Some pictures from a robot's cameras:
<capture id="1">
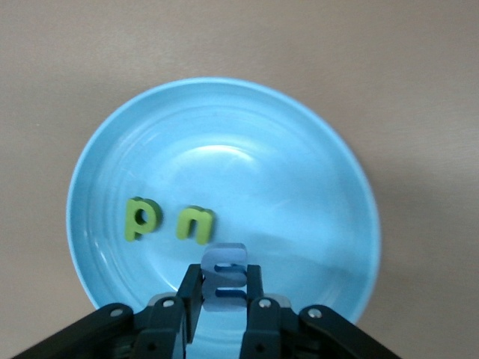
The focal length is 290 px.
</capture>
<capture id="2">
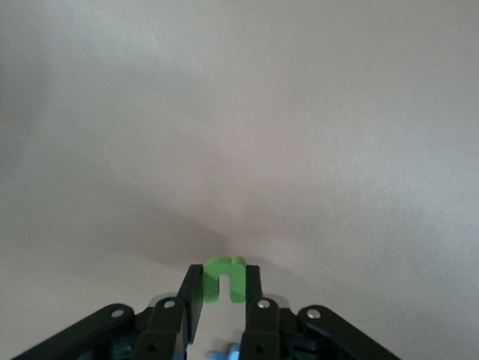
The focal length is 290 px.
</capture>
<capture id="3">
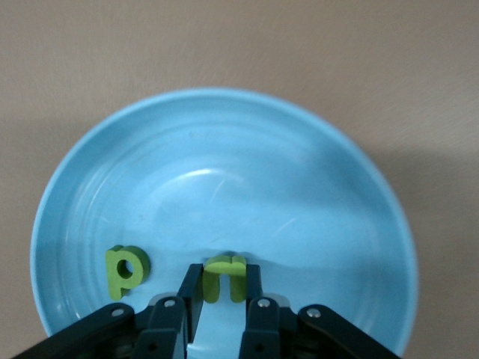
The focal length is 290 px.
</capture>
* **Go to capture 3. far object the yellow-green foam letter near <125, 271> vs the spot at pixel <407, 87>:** yellow-green foam letter near <125, 271>
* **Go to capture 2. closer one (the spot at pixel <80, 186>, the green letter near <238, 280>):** green letter near <238, 280>
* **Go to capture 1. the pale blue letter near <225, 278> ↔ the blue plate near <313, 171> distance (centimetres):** 8
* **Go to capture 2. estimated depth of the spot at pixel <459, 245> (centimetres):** 17
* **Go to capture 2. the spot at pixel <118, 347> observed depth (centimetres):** 11
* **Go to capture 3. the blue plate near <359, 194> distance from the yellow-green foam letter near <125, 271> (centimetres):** 14
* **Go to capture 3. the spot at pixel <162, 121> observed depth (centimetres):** 15
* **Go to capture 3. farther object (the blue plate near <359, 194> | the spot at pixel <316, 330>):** blue plate near <359, 194>
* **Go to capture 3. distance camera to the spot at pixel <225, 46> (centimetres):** 16
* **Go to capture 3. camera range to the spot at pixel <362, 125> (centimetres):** 16
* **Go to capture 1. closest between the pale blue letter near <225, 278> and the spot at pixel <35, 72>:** pale blue letter near <225, 278>
